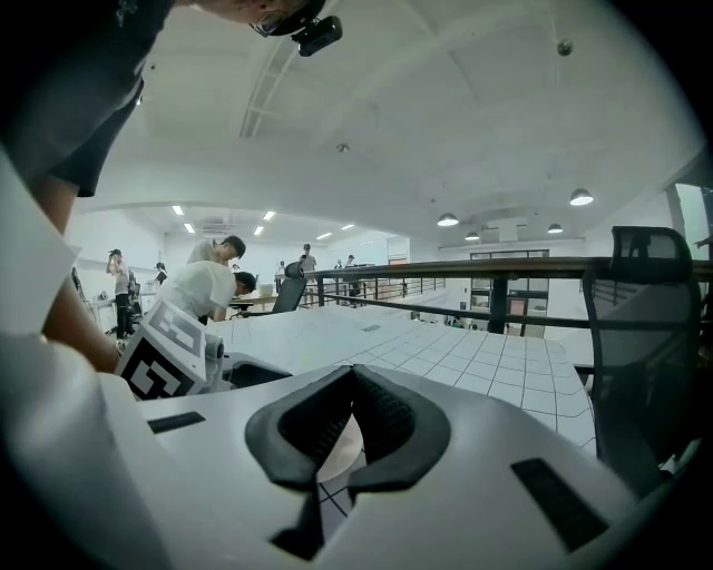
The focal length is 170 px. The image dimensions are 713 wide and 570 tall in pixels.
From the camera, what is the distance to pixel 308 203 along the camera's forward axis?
298.4 cm

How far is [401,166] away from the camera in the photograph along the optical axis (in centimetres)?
327.2

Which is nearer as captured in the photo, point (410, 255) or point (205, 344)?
point (205, 344)

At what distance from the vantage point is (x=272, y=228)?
5.451 meters

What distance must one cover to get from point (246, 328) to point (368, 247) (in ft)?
15.678

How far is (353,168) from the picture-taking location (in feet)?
10.511

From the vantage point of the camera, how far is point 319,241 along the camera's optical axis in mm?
5643

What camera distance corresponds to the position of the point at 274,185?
255.1 cm

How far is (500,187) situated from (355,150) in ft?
12.645

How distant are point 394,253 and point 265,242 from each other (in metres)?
4.484

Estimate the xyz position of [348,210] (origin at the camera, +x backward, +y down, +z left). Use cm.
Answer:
(-349.4, -154.3, 17.5)

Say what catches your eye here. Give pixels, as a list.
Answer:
- plate (348, 449)

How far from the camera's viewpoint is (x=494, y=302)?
1.882ft

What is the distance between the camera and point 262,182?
2.419 metres

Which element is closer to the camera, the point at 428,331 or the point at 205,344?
the point at 205,344

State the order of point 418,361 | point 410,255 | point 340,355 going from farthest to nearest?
point 410,255 > point 340,355 > point 418,361

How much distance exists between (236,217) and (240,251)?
211.03 inches

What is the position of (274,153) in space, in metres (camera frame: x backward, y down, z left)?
(-2.337, -2.241, 1.415)
